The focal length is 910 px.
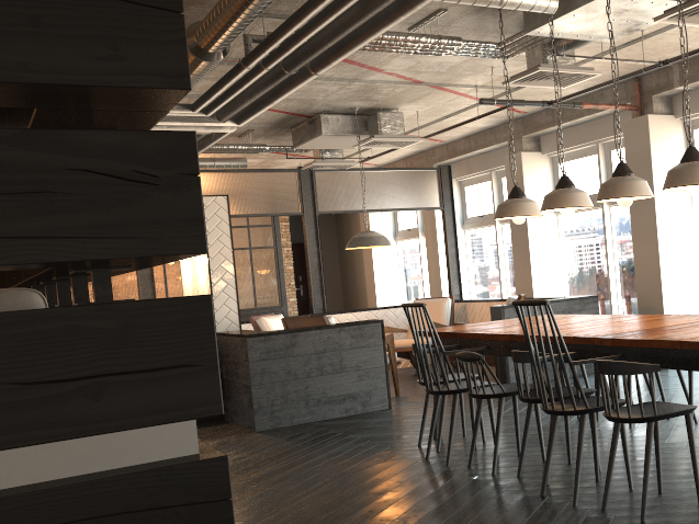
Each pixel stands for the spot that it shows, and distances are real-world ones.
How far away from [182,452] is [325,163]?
1024 centimetres

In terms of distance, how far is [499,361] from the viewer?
9208 mm

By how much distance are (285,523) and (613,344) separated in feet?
6.21

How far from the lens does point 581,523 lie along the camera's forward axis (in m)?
4.06

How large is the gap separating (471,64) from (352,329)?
104 inches

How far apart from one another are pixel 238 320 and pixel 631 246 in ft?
14.2

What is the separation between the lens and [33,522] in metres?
2.26

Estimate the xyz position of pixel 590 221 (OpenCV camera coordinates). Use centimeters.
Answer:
(290, -52, 1118)

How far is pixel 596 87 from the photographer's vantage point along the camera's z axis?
8070mm

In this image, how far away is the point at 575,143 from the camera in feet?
36.3

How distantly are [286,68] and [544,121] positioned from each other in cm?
511

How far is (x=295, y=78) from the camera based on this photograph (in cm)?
736

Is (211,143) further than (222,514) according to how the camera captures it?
Yes

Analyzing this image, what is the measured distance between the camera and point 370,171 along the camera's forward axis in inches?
521

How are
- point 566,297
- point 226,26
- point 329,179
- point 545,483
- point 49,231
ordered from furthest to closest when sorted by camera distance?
point 329,179
point 566,297
point 226,26
point 545,483
point 49,231

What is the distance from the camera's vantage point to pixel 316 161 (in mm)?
12531

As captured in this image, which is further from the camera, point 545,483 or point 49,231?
point 545,483

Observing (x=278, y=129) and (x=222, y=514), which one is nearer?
(x=222, y=514)

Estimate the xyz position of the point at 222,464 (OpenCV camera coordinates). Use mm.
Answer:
(-281, 482, 2380)

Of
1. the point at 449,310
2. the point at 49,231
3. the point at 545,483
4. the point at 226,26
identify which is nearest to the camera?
the point at 49,231

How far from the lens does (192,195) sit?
2391 mm

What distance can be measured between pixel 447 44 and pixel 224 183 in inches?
242

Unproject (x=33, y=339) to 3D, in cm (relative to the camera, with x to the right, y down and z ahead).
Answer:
(-63, 17, 228)
